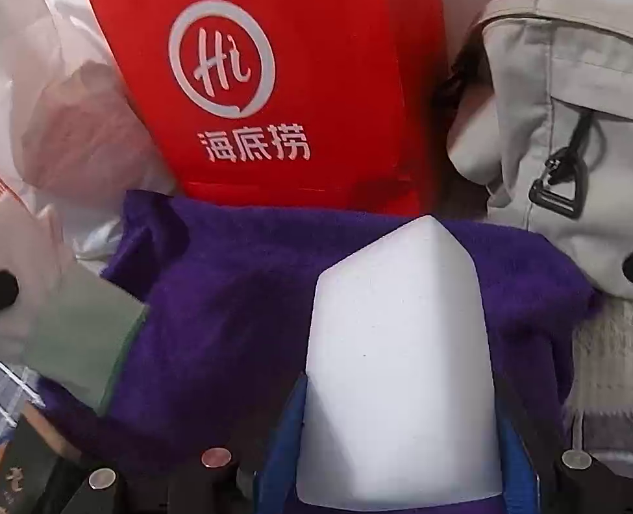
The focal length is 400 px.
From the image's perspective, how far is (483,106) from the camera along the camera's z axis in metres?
0.226

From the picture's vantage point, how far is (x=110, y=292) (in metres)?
0.209

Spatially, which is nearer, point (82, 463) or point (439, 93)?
point (82, 463)

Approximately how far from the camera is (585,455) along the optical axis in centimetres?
6.2

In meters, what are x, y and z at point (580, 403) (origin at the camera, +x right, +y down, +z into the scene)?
(0.141, 0.080, 0.173)

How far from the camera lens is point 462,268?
11.2 cm

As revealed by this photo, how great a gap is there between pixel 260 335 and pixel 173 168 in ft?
0.588

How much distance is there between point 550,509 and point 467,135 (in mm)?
226

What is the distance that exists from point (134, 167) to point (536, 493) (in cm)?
38.4

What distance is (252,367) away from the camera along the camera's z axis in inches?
9.82

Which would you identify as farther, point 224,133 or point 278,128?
point 224,133

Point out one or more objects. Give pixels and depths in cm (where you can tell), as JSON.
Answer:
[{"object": "dark box", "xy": [24, 487]}, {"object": "white foam block", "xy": [401, 377], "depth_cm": 9.4}]

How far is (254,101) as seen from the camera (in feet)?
0.797

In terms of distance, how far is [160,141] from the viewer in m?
0.319

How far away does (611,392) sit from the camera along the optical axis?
0.555 feet

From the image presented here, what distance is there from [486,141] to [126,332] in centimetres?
23.9

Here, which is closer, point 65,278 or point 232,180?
point 65,278

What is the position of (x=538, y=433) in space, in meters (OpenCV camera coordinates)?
(0.048, 0.040, 0.073)
